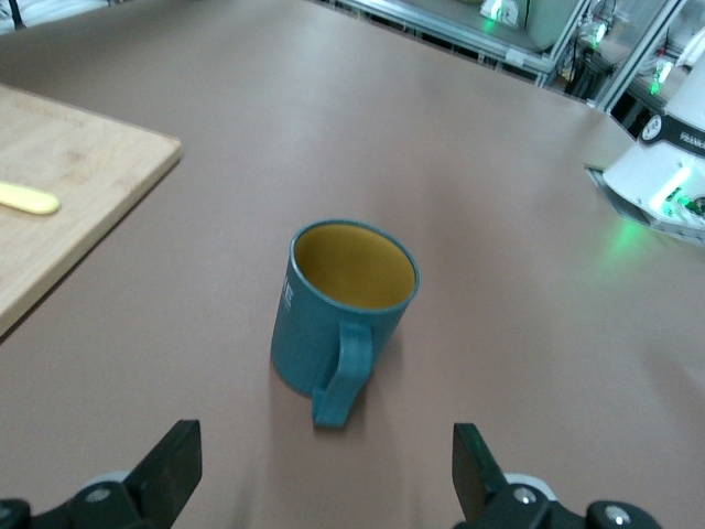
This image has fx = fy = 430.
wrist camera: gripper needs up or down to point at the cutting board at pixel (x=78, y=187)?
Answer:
up
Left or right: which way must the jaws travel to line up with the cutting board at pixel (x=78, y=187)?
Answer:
left
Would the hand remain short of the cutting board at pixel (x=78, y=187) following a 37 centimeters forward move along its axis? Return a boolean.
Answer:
false
